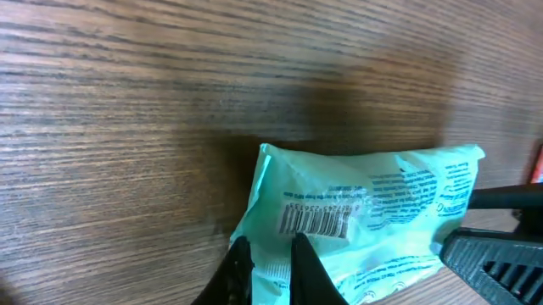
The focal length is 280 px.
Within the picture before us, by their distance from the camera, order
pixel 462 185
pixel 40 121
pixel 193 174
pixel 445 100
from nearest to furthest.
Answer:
1. pixel 40 121
2. pixel 193 174
3. pixel 462 185
4. pixel 445 100

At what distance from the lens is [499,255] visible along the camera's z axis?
0.366ft

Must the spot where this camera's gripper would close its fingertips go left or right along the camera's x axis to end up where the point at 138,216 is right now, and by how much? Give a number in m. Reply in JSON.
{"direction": "left", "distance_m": 0.044}

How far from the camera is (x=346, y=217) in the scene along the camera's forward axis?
0.335 feet

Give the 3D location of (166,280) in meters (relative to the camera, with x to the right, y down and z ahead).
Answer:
(-0.040, 0.049, 0.105)

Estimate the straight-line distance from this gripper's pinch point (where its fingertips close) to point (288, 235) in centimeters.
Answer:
0.8

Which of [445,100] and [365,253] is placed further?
[445,100]

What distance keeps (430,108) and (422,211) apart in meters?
0.067

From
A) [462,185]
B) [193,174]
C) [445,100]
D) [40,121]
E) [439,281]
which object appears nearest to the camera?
[40,121]

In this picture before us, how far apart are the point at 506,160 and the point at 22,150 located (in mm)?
300

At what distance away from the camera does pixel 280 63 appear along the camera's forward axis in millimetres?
103

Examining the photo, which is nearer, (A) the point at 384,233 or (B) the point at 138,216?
(B) the point at 138,216

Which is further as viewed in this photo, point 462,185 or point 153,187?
point 462,185

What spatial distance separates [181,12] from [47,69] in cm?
3.9

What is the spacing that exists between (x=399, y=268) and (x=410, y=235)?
0.053ft

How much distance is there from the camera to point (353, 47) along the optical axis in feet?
0.384

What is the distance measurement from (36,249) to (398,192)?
0.413 ft

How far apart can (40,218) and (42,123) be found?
0.028m

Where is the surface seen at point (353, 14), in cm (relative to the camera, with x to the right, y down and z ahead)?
(3.3, -5.7, 11.3)

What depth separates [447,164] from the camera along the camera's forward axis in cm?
12.5

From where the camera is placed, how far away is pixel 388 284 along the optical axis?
0.403 feet

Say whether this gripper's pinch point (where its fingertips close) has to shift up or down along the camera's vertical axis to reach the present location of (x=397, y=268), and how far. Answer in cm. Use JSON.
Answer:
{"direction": "down", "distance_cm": 1.8}

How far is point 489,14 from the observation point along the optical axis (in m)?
0.158

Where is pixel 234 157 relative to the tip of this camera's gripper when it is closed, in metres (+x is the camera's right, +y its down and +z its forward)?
(-0.013, -0.032, 0.009)

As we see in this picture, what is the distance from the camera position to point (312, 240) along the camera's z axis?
0.325 ft

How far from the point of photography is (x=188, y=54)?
0.087 metres

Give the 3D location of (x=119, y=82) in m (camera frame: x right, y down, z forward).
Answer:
(-0.045, -0.021, 0.080)
